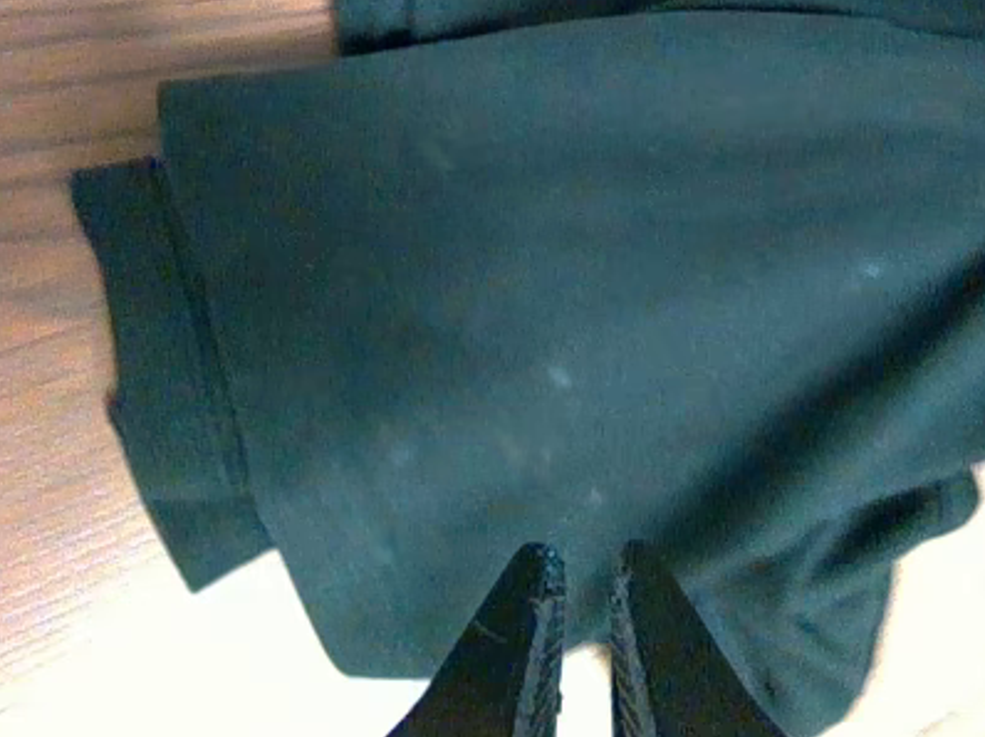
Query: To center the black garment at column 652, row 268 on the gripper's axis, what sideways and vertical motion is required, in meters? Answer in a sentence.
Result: The sideways and vertical offset from the gripper's axis to the black garment at column 652, row 268 is 0.024 m right and 0.028 m down.
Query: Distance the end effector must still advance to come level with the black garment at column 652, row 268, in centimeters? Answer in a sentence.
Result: The forward distance from the fingertips along the gripper's pointing direction to the black garment at column 652, row 268 is 15.4 cm.
